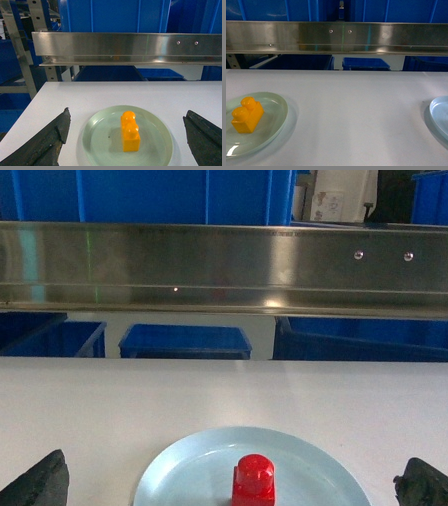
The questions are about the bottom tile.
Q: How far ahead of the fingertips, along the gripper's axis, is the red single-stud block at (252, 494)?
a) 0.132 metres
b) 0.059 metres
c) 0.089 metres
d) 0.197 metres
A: a
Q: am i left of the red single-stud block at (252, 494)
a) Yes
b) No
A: a
